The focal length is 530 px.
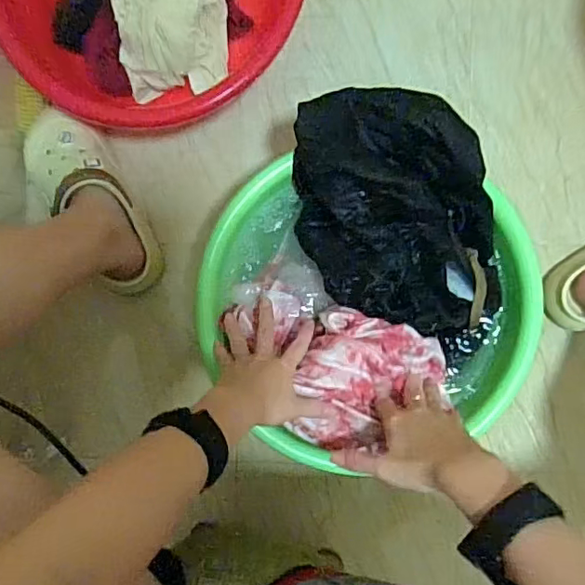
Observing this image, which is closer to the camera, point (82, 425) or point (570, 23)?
point (82, 425)

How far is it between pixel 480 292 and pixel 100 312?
0.43 metres

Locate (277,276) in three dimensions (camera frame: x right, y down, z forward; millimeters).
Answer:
(-18, -18, 624)

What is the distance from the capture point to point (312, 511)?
2.360ft

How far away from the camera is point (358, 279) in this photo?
0.57 metres

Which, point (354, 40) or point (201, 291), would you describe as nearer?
point (201, 291)

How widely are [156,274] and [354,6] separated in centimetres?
43.4

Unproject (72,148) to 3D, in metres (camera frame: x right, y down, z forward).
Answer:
(-0.268, -0.175, 0.633)

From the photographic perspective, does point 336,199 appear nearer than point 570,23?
Yes

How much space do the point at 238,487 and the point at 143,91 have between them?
1.780 feet

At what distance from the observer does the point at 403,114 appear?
564mm

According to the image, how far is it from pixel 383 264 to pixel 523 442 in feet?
1.06

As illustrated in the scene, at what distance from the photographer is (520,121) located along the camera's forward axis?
713mm

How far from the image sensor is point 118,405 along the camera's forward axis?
65.1 cm

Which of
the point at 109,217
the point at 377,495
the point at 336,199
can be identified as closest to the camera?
the point at 336,199

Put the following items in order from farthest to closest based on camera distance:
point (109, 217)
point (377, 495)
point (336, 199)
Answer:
point (377, 495) > point (109, 217) > point (336, 199)

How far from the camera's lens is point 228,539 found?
60.0cm

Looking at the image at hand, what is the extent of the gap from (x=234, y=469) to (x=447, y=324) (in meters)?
0.36

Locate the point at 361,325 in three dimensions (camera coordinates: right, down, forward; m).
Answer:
(0.071, 0.036, 0.563)

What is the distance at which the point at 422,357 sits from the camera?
21.72 inches

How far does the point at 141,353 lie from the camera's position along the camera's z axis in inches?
26.62

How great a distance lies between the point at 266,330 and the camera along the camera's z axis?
1.869 feet

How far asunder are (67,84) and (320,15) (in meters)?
0.34
